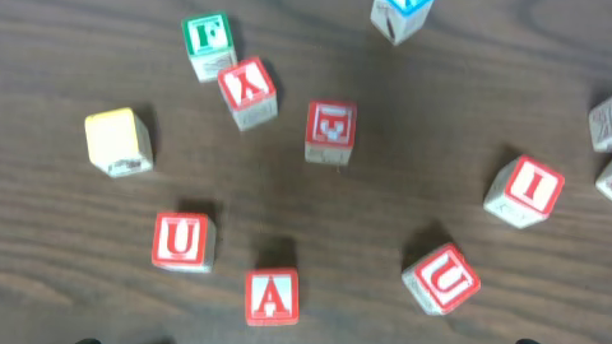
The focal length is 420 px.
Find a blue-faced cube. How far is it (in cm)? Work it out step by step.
Location: (397, 14)
Edges: (371, 17), (426, 17)
Span in the image = 426 - 371 = 55 px
Physical span: about 3.9 cm
Distance from the camera = focal length * physical span / span in the image = 420 * 3.9 / 55 = 29.8 cm
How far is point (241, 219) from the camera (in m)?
0.278
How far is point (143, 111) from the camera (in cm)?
29.5
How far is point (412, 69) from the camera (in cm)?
30.5
